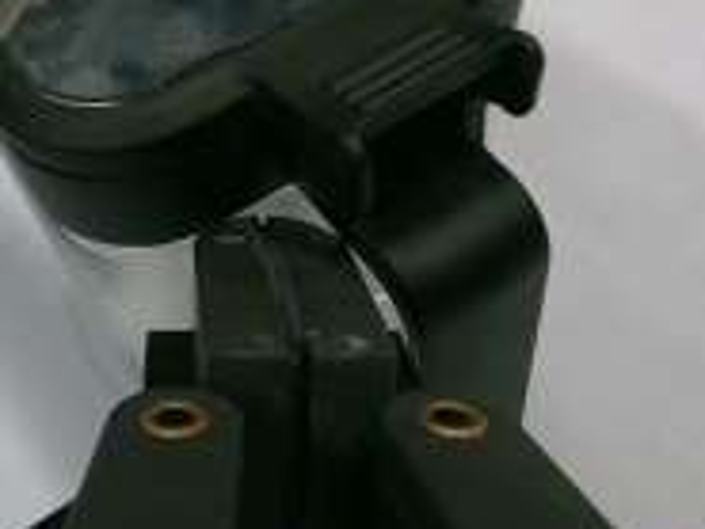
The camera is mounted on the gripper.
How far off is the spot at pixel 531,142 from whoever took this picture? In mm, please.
192 mm
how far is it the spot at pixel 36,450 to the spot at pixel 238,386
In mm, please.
94 mm
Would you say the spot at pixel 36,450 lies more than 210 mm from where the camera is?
No
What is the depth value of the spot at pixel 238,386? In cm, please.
7.6 cm
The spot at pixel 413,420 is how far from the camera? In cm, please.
7.3 cm
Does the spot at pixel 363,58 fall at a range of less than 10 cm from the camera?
Yes
